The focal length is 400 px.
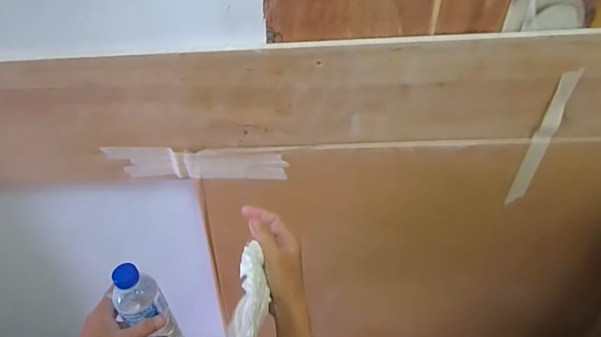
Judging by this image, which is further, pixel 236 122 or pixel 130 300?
pixel 236 122

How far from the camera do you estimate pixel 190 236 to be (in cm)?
103.6

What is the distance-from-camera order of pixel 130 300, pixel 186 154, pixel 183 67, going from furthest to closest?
pixel 186 154
pixel 183 67
pixel 130 300

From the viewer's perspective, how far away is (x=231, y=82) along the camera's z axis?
55.2cm

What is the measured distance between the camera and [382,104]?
0.583 metres

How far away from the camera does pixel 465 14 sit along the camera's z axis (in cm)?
53.6

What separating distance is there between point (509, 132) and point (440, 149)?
92 millimetres

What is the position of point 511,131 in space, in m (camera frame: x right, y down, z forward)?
(0.298, -0.051, 0.626)

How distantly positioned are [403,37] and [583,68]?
8.92 inches

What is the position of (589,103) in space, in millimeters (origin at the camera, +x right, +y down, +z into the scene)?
(382, -85, 601)

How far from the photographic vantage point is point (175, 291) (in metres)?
1.034

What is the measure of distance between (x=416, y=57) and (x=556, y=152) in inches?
11.03

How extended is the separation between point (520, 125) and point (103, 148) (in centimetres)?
62.3

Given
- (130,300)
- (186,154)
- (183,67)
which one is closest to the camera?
(130,300)

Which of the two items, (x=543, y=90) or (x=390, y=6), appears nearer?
(x=390, y=6)

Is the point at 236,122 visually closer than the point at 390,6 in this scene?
No

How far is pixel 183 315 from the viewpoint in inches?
40.99

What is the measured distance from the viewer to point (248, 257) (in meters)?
0.441

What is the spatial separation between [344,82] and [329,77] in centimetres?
2.3

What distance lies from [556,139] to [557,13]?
7.35 inches

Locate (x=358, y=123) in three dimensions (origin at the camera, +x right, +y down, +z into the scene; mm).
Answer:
(79, -64, 597)

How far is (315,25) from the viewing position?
0.531 meters

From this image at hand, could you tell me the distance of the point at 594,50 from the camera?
0.547 metres
